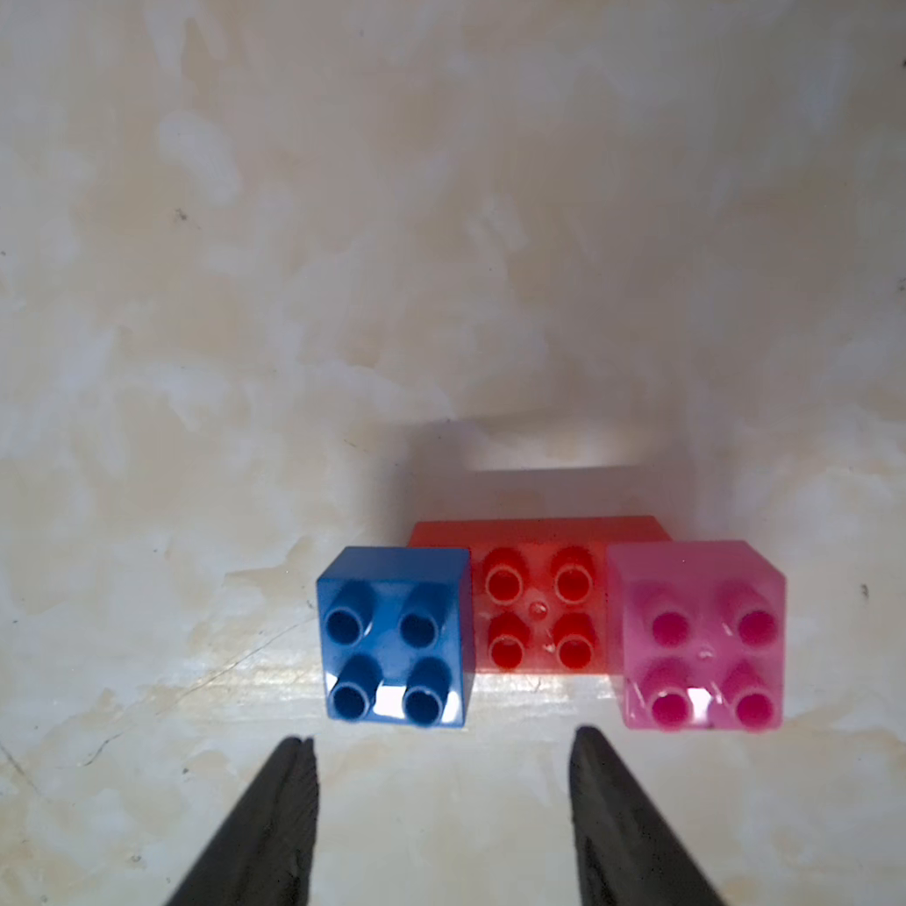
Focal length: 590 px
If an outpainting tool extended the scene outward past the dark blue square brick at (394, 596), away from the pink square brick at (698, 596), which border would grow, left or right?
left
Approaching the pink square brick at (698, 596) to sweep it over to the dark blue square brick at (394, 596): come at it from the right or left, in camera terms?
right
